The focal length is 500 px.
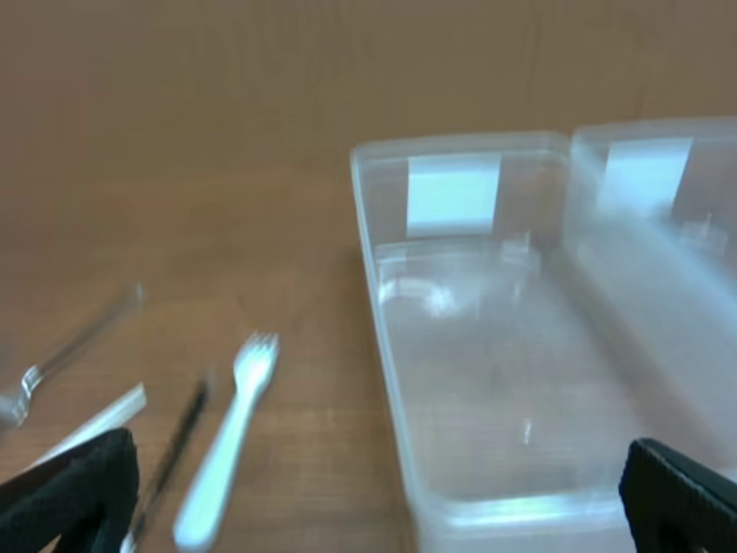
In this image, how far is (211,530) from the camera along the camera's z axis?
264mm

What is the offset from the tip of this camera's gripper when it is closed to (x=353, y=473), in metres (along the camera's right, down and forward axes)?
(-0.010, 0.081, 0.195)

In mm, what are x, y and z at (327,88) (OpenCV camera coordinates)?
(-46, -214, 568)

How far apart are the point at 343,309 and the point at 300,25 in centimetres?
31.9

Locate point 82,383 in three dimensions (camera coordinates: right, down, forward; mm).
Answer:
(-201, 75, 353)

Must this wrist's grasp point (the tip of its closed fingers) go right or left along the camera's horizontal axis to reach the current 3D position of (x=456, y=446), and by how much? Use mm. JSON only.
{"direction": "right", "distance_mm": 52}

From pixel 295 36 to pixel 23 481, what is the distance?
543mm

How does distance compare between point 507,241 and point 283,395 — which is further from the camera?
point 507,241

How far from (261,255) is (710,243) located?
1.398 ft

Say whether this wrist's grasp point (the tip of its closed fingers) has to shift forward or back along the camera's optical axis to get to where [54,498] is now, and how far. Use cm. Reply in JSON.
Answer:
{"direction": "back", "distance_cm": 2.3}

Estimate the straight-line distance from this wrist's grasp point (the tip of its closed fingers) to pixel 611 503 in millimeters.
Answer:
128

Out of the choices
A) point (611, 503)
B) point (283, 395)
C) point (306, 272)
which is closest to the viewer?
point (611, 503)

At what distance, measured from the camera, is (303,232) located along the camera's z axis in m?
0.500

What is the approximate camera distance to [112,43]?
52.8 centimetres

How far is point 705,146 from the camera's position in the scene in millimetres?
443

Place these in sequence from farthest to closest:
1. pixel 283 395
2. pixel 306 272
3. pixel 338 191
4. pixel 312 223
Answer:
pixel 338 191 → pixel 312 223 → pixel 306 272 → pixel 283 395

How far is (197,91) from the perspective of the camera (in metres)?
0.562

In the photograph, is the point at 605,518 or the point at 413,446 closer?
the point at 605,518

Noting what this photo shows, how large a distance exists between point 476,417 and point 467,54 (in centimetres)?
41.3

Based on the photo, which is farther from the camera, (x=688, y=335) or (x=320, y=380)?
(x=320, y=380)

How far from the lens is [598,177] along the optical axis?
0.363 meters

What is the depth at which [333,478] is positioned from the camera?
0.947ft

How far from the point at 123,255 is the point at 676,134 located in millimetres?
522

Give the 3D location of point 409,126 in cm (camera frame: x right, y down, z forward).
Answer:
(4.9, -18.0, 60.0)

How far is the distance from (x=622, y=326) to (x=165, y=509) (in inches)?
13.07

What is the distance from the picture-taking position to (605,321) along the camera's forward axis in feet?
1.251

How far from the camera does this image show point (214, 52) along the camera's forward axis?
53.8 centimetres
